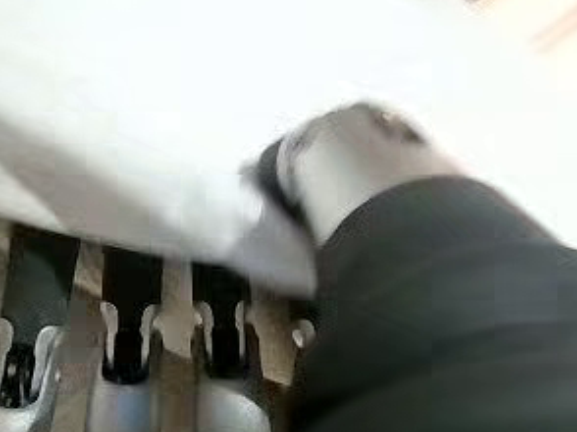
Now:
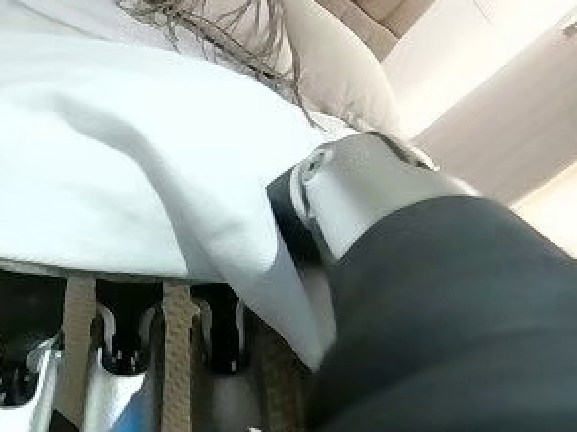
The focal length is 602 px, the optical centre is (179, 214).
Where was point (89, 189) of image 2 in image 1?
out of view
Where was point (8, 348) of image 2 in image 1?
on the gripper
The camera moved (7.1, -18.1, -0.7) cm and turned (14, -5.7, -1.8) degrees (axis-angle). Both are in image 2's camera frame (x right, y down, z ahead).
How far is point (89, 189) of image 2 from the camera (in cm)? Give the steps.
Same point in image 1: out of view, so can't triangulate
Depth ≈ 10.5 cm
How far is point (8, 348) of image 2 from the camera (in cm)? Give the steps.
Same point in image 1: it moves with the camera, so can't triangulate
Depth ≈ 10.8 cm
